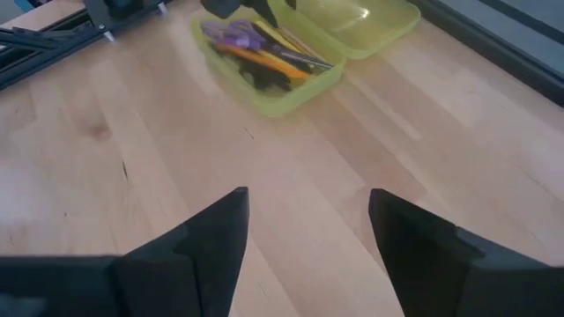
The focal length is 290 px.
Query: Move the end effector until it points at the purple-handled scissors — how far in each direction, sideways and vertical? I need it in mm. Count left and up as positive.
Result: +84, +80
Query: Tell me how much farther the gripper must advance to line up with the purple-handled scissors. I need it in mm.
Result: 400
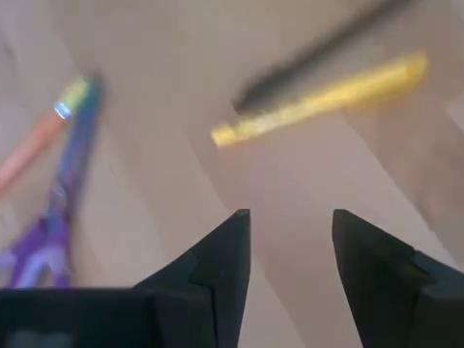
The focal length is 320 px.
Query: Move the end effector until it points at the orange pencil — how far in each direction, sideways and vertical? I need it in mm. Use signs: + is left and up.
Result: +179, +1
Query: Tell me how much farther the gripper must advance to line up with the purple scissors. I need it in mm.
Result: 80
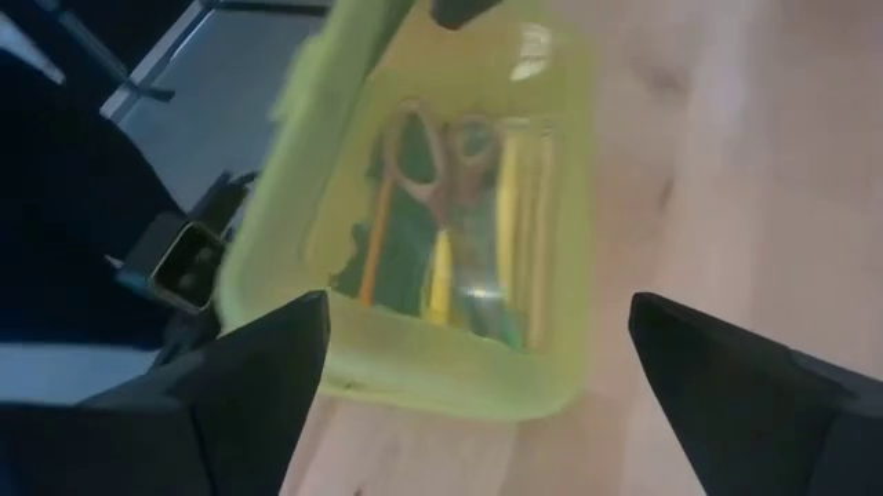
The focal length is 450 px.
Query: Tell me how much farther the gripper must advance to line up with the scissors. I need it in mm.
Result: 118
